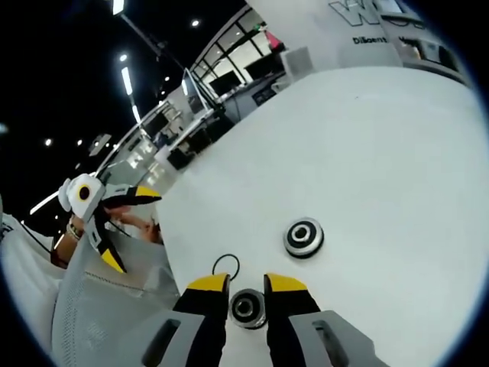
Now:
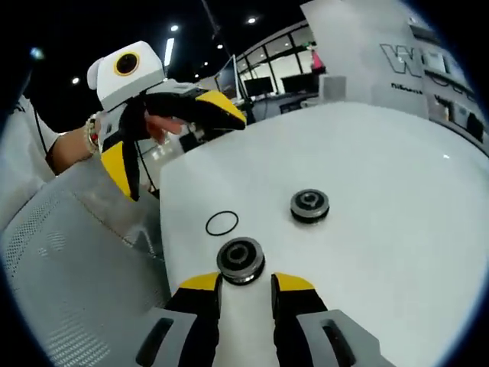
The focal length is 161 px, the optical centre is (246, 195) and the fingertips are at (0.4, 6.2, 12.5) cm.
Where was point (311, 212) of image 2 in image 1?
[306, 248]
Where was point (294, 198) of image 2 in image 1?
[286, 236]
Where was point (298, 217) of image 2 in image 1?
[295, 255]
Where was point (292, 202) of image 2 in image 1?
[285, 241]
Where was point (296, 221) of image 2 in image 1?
[293, 257]
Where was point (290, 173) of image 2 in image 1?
[277, 191]
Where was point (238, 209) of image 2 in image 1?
[237, 252]
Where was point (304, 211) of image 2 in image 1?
[299, 249]
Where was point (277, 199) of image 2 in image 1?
[271, 232]
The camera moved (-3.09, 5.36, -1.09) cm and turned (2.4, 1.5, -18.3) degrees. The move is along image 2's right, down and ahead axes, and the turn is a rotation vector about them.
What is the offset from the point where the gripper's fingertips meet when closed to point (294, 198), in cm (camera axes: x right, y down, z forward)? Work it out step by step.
In image 1: (286, 236)
Lens distortion: small
Without the rotation = (286, 236) rotated by (-2.4, -1.5, 18.3) degrees = (266, 253)
Shift in y = 253 - 198 = 55 px
Pixels from centre = 253 - 195 = 58 px
Depth = (focal length * move down - pixels from centre * move ahead) / shift = (161 * 5.36 - 58 * (-1.09)) / 55 = (862.96 - (-63.22)) / 55 = 926.18 / 55 = 16.8 cm
Right of the camera = (x - centre x) * depth / focal length = (294 - 246) * 16.8 / 161 = 5.0 cm
Down from the camera = (y - centre y) * depth / focal length = (198 - 195) * 16.8 / 161 = 0.3 cm
Offset = (right, down, depth) - fingertips = (5.0, 0.3, 16.8) - (0.4, 6.2, 12.5) = (4.6, -5.9, 4.3) cm
Would closing now pinch that exact spot? no
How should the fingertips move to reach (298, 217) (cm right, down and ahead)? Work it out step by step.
In image 1: (295, 255)
Lens distortion: small
Without the rotation = (295, 255) rotated by (-2.4, -1.5, 18.3) degrees = (269, 274)
Shift in y = 274 - 217 = 57 px
Pixels from centre = 274 - 195 = 79 px
Depth = (focal length * move down - pixels from centre * move ahead) / shift = (161 * 5.36 - 79 * (-1.09)) / 57 = (862.96 - (-86.11)) / 57 = 949.07 / 57 = 16.7 cm
Right of the camera ~ 5.6 cm
Down from the camera ~ 2.4 cm
Offset = (right, down, depth) - fingertips = (5.6, 2.4, 16.7) - (0.4, 6.2, 12.5) = (5.2, -3.8, 4.2) cm
Would closing now pinch that exact spot? no
